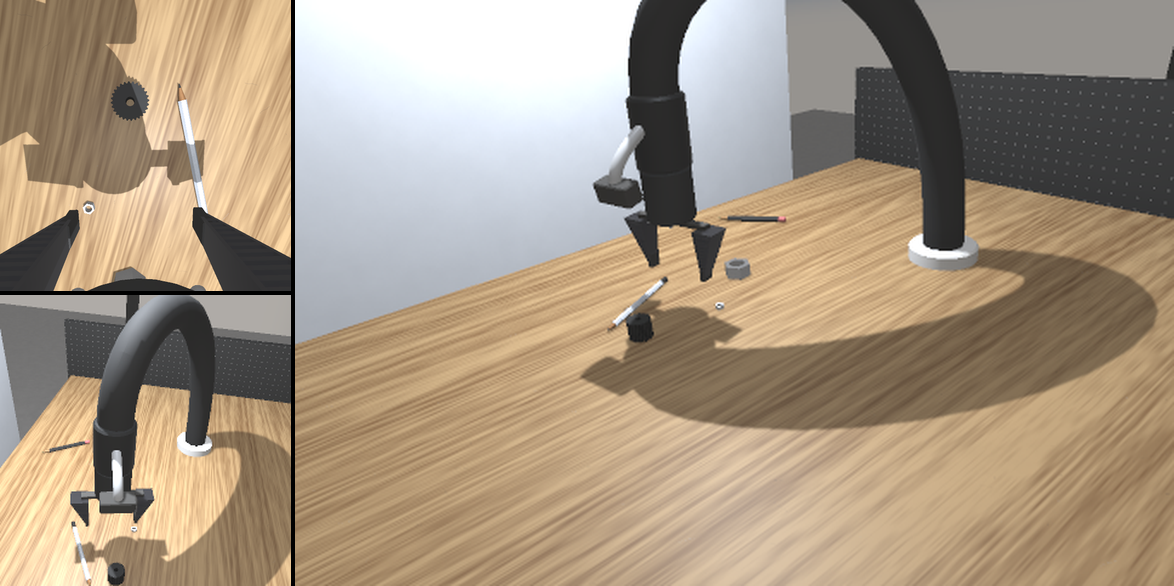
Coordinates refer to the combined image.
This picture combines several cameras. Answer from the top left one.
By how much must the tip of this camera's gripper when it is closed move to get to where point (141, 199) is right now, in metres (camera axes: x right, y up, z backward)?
(0.003, -0.002, -0.049)

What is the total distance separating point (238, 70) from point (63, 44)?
150 millimetres

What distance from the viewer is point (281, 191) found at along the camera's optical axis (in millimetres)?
182

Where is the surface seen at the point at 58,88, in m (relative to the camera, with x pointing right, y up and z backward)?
(-0.075, 0.049, -0.148)

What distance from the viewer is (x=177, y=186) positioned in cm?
17.3

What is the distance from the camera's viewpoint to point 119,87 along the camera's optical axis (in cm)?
13.0

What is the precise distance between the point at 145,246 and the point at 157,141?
109mm

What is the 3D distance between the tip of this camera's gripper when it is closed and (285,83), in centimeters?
17.2

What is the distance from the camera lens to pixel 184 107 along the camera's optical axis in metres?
0.153

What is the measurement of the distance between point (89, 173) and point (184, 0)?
0.168 m

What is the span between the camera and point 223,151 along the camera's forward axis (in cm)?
17.0

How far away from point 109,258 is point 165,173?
108 millimetres

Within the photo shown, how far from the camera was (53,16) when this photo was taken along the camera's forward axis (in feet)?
0.454

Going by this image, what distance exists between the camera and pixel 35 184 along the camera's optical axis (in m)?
0.161

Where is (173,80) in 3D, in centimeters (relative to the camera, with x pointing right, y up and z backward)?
(2.4, 5.7, -15.5)

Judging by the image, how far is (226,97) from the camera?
6.36 inches

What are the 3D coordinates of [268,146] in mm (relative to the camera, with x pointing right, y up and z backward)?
(115, -2, -173)

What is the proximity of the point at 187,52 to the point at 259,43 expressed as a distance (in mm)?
62

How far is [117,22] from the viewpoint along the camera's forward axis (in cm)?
14.3

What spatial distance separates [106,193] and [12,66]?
0.138 meters
